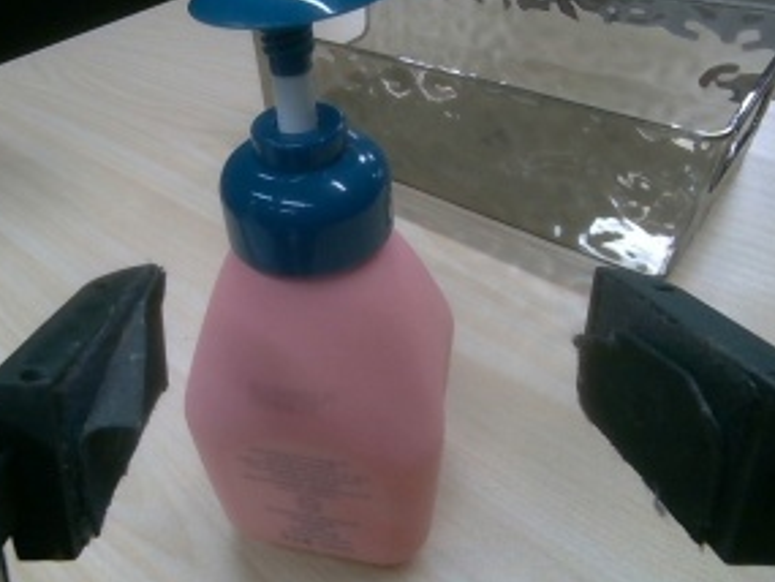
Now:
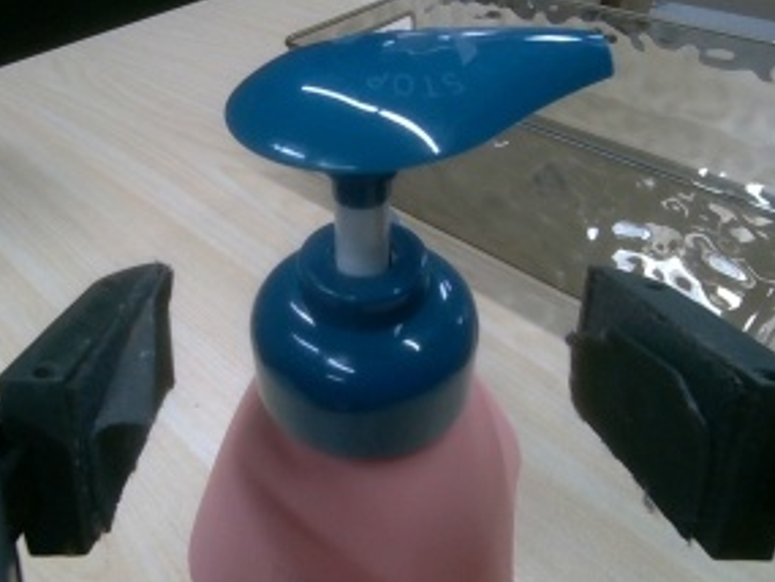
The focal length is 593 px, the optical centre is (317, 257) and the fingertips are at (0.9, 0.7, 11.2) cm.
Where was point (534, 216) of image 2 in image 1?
[476, 160]
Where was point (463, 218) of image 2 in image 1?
[419, 172]
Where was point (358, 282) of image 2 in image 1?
[295, 136]
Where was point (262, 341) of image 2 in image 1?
[229, 196]
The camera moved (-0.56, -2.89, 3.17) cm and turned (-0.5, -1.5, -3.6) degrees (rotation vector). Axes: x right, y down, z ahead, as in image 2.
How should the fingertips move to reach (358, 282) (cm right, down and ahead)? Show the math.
In image 1: (295, 136)
Lens distortion: small
Corrected for the turn = (295, 136) rotated by (0.5, 1.5, 3.6) degrees = (318, 130)
Parallax in y = 130 - 282 = -152 px
Pixels from centre = 130 - 257 = -127 px
Depth = (focal length * move down - pixels from centre * move ahead) / parallax = (593 * (-2.89) - (-127) * 3.17) / (-152) = (-1713.77 - (-402.59)) / (-152) = -1311.18 / (-152) = 8.6 cm
Right of the camera = (x - centre x) * depth / focal length = (358 - 317) * 8.6 / 593 = 0.6 cm
Down from the camera = (y - centre y) * depth / focal length = (282 - 257) * 8.6 / 593 = 0.4 cm
From the fingertips = (right, down, depth) - fingertips = (0.6, 0.4, 8.6) - (0.9, 0.7, 11.2) = (-0.3, -0.3, -2.6) cm
Is that point where the fingertips would close? maybe
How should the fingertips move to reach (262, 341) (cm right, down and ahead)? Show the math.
In image 1: (229, 196)
Lens distortion: small
Corrected for the turn = (229, 196) rotated by (0.5, 1.5, 3.6) degrees = (249, 186)
Parallax in y = 186 - 341 = -155 px
Pixels from centre = 186 - 257 = -71 px
Depth = (focal length * move down - pixels from centre * move ahead) / parallax = (593 * (-2.89) - (-71) * 3.17) / (-155) = (-1713.77 - (-225.07)) / (-155) = -1488.7 / (-155) = 9.6 cm
Right of the camera = (x - centre x) * depth / focal length = (262 - 317) * 9.6 / 593 = -0.9 cm
Down from the camera = (y - centre y) * depth / focal length = (341 - 257) * 9.6 / 593 = 1.4 cm
From the fingertips = (right, down, depth) - fingertips = (-0.9, 1.4, 9.6) - (0.9, 0.7, 11.2) = (-1.8, 0.7, -1.6) cm
Is that point where the fingertips would close? yes
